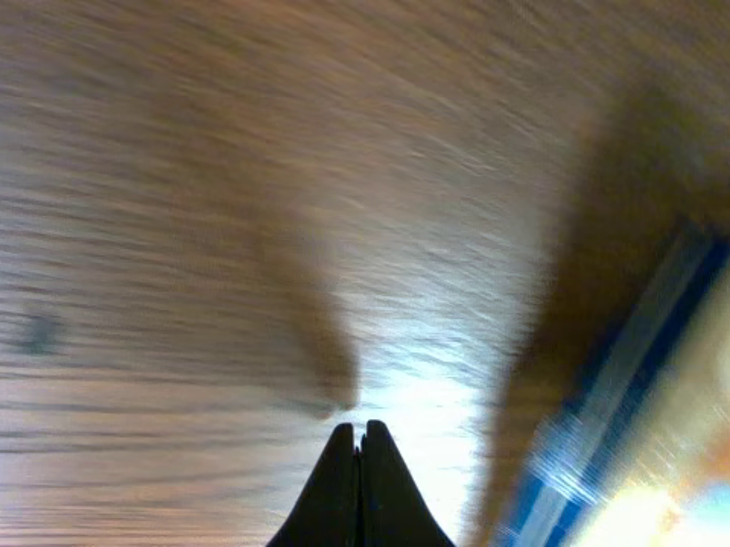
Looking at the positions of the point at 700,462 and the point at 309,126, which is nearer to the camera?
the point at 309,126

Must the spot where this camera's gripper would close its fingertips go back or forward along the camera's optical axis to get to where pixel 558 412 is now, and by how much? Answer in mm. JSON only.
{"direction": "forward", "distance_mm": 21}

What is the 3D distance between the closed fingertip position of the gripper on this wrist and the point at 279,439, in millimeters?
18

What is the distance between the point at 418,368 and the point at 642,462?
2.09 inches

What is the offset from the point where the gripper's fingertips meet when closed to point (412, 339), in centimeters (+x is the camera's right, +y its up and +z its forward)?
(1.0, 2.1, 0.2)

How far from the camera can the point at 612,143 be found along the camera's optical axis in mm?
86

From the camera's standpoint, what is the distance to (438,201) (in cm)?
8.4

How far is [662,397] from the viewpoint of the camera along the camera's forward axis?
4.06 inches

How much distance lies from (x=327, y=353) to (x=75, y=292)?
44mm

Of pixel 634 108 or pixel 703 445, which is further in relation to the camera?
pixel 703 445

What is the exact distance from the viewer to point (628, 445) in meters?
0.105

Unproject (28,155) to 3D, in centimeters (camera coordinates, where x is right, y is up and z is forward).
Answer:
(-4.7, 1.6, 6.8)

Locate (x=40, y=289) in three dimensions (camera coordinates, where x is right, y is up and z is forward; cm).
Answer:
(-5.1, -0.3, 7.7)

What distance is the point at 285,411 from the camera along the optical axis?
9.9cm

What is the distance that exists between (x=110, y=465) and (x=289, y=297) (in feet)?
0.166

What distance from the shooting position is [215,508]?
0.108 metres

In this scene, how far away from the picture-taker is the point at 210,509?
10.8 centimetres

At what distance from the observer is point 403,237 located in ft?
0.282

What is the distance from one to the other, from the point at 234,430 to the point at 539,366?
0.216 ft

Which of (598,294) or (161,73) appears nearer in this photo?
(161,73)

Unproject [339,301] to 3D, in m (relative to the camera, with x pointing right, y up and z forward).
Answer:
(-0.005, -0.005, 0.089)

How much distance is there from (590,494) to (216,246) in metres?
0.094

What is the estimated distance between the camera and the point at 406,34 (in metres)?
0.071

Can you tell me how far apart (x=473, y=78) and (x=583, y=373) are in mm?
72

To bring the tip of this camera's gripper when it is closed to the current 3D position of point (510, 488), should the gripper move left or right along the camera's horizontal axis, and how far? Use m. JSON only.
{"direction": "right", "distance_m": 0.038}
